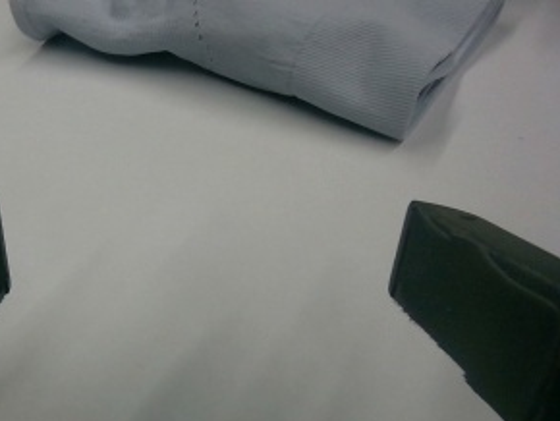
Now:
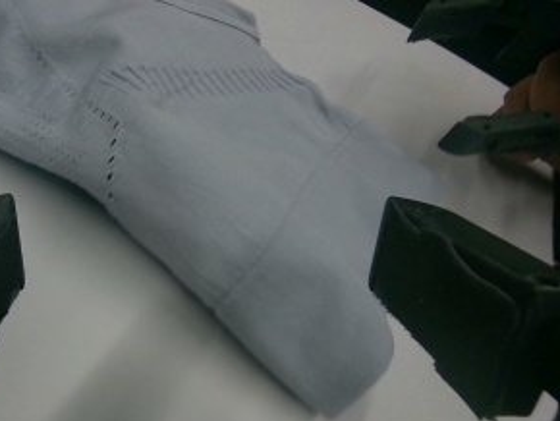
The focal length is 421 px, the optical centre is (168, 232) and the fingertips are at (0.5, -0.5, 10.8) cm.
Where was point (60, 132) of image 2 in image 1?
[161, 20]
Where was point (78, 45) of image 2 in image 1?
out of view
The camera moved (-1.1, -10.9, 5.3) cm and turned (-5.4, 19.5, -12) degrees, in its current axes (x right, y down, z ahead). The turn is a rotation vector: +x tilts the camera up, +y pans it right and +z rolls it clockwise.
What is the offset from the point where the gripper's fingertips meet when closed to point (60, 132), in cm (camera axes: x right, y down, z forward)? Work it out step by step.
In image 1: (161, 20)
Lens distortion: small
Without the rotation = (161, 20) rotated by (5.4, -19.5, 12) degrees = (63, -57)
Parallax in y = -57 − 132 = -189 px
Pixels from centre = -57 − 232 = -289 px
Depth = (focal length × move down − pixels from centre × move ahead) / parallax = (421 × (-10.9) − (-289) × 5.3) / (-189) = (-4588.9 − (-1531.7)) / (-189) = -3057.2 / (-189) = 16.2 cm
Right of the camera = (x − centre x) × depth / focal length = (60 − 168) × 16.2 / 421 = -4.2 cm
Down from the camera = (y − centre y) × depth / focal length = (132 − 232) × 16.2 / 421 = -3.8 cm
From the fingertips = (right, down, depth) − fingertips = (-4.2, -3.8, 16.2) − (0.5, -0.5, 10.8) = (-4.7, -3.3, 5.4) cm
Between the fingers? no
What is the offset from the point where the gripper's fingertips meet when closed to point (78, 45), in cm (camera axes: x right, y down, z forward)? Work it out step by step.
In image 1: out of view, so can't triangulate
Depth ≈ 16.8 cm
Right of the camera = (x − centre x) × depth / focal length = (78 − 168) × 16.8 / 421 = -3.6 cm
Down from the camera = (y − centre y) × depth / focal length = (45 − 232) × 16.8 / 421 = -7.5 cm
From the fingertips = (right, down, depth) − fingertips = (-3.6, -7.5, 16.8) − (0.5, -0.5, 10.8) = (-4.1, -7.0, 6.0) cm
Between the fingers? no
